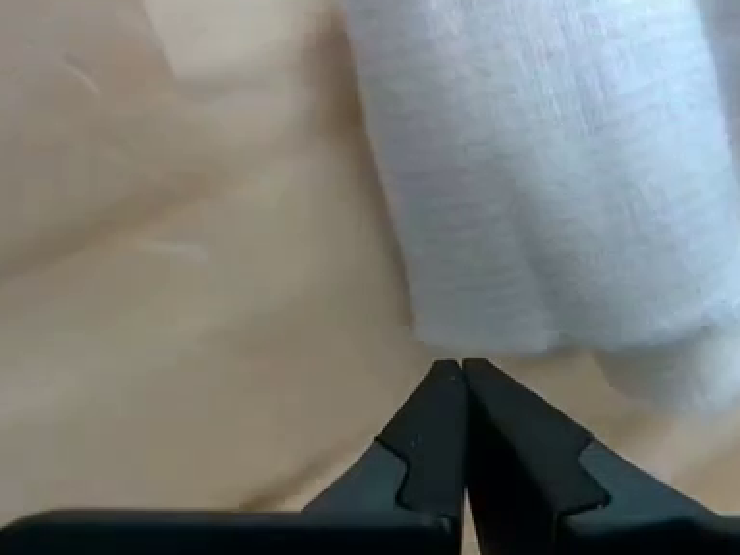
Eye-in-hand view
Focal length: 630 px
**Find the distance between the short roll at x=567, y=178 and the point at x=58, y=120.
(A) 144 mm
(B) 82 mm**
(B) 82 mm

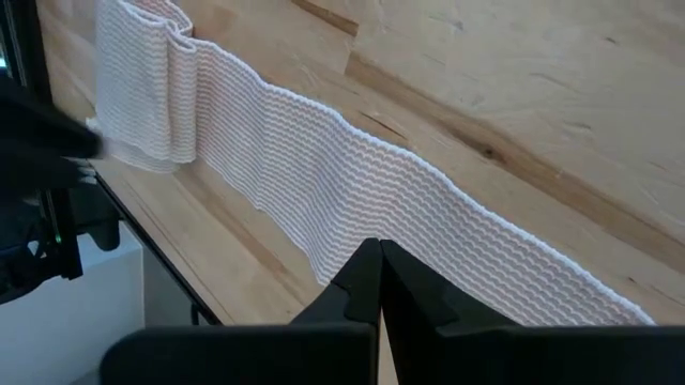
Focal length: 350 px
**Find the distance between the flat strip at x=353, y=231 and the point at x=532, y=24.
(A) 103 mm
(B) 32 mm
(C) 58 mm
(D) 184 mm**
(A) 103 mm

